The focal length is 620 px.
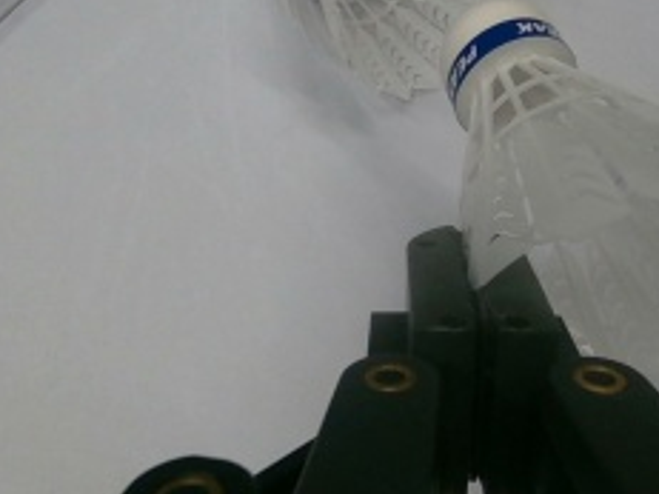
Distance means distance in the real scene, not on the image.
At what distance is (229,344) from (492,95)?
4.26 inches

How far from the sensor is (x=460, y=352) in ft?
0.264

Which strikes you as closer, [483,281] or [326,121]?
[483,281]

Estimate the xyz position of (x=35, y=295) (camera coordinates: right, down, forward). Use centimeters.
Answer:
(-9.4, 1.6, 21.2)

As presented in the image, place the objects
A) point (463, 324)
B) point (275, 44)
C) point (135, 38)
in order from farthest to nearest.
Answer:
point (135, 38), point (275, 44), point (463, 324)

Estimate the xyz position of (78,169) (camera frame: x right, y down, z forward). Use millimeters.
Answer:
(-86, -27, 229)

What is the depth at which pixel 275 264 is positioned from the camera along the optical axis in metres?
0.190

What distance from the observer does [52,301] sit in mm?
209

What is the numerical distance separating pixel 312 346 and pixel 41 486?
0.284ft

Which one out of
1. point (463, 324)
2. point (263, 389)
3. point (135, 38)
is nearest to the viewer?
point (463, 324)

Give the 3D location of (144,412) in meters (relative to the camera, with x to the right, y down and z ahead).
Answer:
(-0.052, 0.048, 0.183)

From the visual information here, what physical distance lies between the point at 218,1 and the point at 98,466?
0.168 metres

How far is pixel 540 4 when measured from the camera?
20.0 cm

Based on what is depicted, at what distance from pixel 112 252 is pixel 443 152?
11.1 centimetres

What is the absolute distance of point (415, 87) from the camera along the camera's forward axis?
19.9cm

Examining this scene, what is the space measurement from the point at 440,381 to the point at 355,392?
0.41 inches

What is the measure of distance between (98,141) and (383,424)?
0.195 m

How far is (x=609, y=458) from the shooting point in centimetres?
5.7

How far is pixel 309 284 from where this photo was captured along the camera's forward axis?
0.604 feet

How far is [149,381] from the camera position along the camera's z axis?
18.7cm

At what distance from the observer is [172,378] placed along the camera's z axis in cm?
18.5

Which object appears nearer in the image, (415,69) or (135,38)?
(415,69)

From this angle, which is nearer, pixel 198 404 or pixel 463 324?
pixel 463 324
